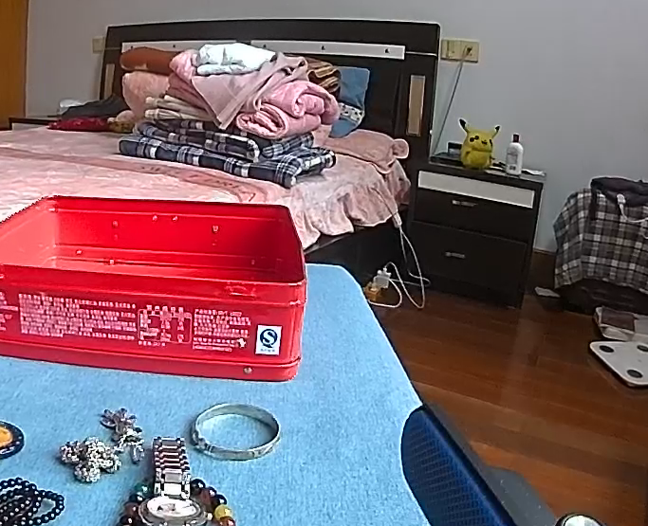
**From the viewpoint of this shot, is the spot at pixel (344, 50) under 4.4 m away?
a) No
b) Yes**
b)

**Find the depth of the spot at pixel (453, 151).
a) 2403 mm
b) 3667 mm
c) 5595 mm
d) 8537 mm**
a)

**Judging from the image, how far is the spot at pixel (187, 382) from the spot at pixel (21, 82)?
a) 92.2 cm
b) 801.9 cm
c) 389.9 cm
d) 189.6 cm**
c)

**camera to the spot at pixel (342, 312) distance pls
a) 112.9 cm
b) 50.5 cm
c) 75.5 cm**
b)

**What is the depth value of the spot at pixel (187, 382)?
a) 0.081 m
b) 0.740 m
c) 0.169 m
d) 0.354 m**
d)

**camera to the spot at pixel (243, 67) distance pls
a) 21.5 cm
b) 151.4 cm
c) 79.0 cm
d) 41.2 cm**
b)

